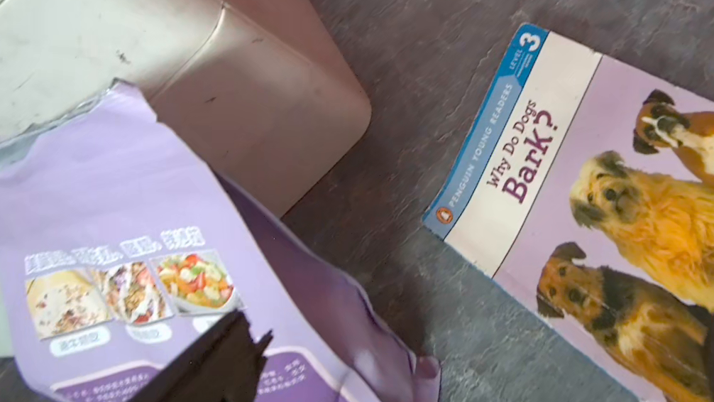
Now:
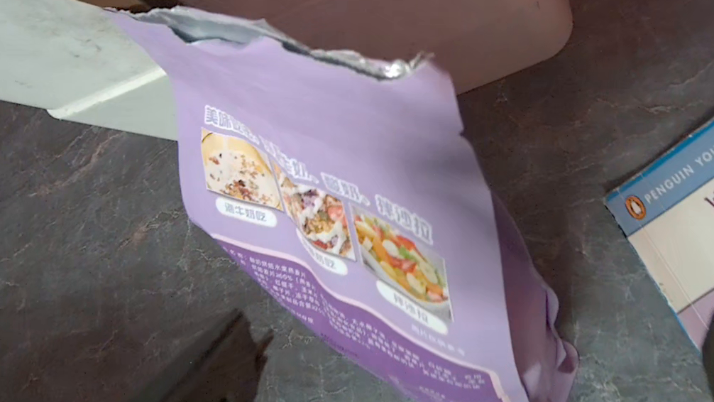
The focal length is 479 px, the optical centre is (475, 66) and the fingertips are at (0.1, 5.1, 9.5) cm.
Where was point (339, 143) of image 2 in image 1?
[124, 202]
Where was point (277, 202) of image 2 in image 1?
[105, 312]
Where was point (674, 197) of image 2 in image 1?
[468, 193]
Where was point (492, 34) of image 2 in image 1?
[292, 128]
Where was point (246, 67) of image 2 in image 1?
[34, 175]
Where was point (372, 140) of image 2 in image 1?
[141, 177]
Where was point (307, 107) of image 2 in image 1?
[90, 181]
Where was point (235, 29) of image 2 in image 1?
[18, 145]
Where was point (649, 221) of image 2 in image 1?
[457, 220]
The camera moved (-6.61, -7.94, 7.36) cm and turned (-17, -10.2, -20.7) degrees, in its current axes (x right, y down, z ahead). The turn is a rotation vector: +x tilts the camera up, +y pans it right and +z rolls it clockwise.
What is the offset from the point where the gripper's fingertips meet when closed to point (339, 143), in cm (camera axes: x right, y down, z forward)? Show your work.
Same point in image 1: (124, 202)
Lens distortion: small
With the camera's turn undone = (124, 202) rotated by (17, 10.2, 20.7) degrees = (243, -51)
Disparity in y = -51 − 143 = -194 px
Pixels from centre = -51 − 66 = -117 px
Depth = (focal length × move down − pixels from centre × move ahead) / disparity = (479 × (-7.94) − (-117) × 7.36) / (-194) = (-3803.26 − (-861.12)) / (-194) = -2942.14 / (-194) = 15.2 cm
Right of the camera = (x − centre x) × depth / focal length = (339 − 475) × 15.2 / 479 = -4.3 cm
Down from the camera = (y − centre y) × depth / focal length = (143 − 66) × 15.2 / 479 = 2.4 cm
From the fingertips = (right, down, depth) − fingertips = (-4.3, 2.4, 15.2) − (0.1, 5.1, 9.5) = (-4.4, -2.7, 5.7) cm
Would closing now pinch that exact spot? no
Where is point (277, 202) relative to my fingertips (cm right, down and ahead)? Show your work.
Same point in image 1: (105, 312)
Lens distortion: small
With the camera's turn undone = (105, 312) rotated by (17, 10.2, 20.7) degrees = (213, 33)
Disparity in y = 33 − 202 = -169 px
Pixels from centre = 33 − 66 = -33 px
Depth = (focal length × move down − pixels from centre × move ahead) / disparity = (479 × (-7.94) − (-33) × 7.36) / (-169) = (-3803.26 − (-242.88)) / (-169) = -3560.38 / (-169) = 21.1 cm
Right of the camera ≈ -8.7 cm
Down from the camera ≈ 5.6 cm
From the fingertips = (right, down, depth) − fingertips = (-8.7, 5.6, 21.1) − (0.1, 5.1, 9.5) = (-8.8, 0.5, 11.6) cm
Would closing now pinch that exact spot? no
